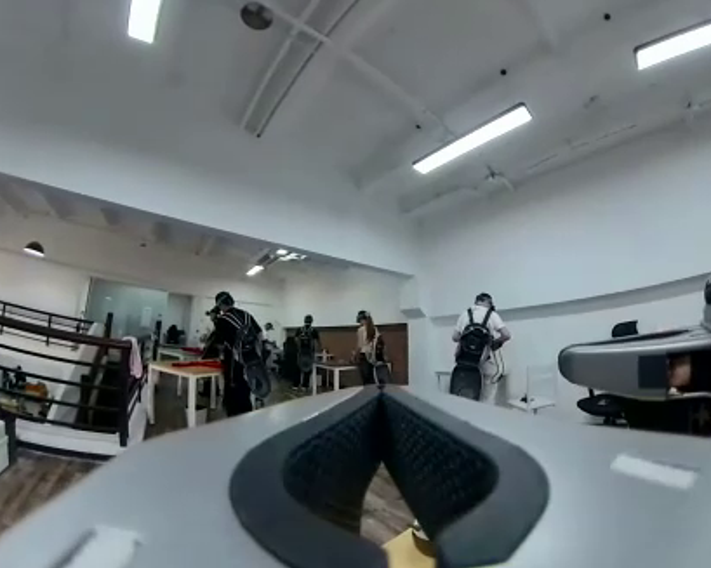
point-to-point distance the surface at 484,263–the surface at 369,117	2.45 m
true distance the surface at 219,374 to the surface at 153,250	3.53 m
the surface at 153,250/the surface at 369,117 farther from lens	The surface at 153,250
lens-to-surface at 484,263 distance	3.41 m
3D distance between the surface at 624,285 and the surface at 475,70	2.78 m
